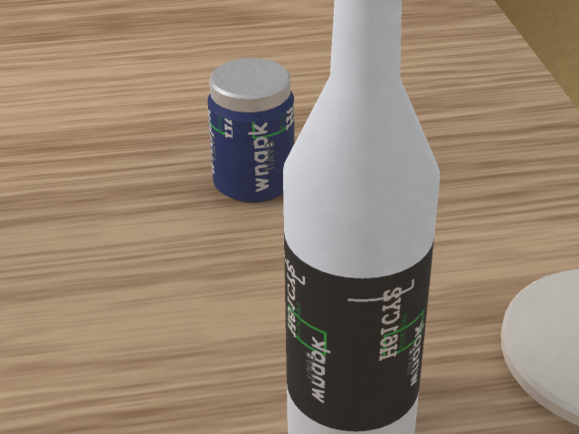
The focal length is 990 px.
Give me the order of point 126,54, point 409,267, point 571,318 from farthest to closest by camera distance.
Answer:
1. point 126,54
2. point 571,318
3. point 409,267

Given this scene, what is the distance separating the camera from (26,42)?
99.5cm

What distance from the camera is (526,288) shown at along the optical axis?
2.199 ft

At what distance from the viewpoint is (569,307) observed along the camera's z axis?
25.78 inches

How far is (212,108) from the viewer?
73.7cm

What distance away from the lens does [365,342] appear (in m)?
0.499

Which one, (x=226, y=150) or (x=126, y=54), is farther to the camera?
(x=126, y=54)

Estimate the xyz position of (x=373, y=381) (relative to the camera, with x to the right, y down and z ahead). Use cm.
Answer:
(4.4, 8.6, 51.7)

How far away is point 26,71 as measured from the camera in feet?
3.108

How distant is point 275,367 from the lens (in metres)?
0.634

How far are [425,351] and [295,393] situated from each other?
128 mm

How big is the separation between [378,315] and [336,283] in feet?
0.095

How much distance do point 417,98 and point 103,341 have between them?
0.392m

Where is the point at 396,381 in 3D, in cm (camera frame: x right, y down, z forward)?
(5.7, 8.7, 52.5)

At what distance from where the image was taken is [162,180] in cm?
80.1

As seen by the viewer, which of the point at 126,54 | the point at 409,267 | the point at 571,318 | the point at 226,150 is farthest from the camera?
the point at 126,54

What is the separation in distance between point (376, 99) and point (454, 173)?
378 mm

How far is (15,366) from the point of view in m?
0.637

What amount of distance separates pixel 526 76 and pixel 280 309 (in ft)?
1.289

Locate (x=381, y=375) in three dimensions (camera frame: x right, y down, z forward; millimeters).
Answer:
(48, 83, 516)

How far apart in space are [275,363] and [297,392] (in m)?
0.091
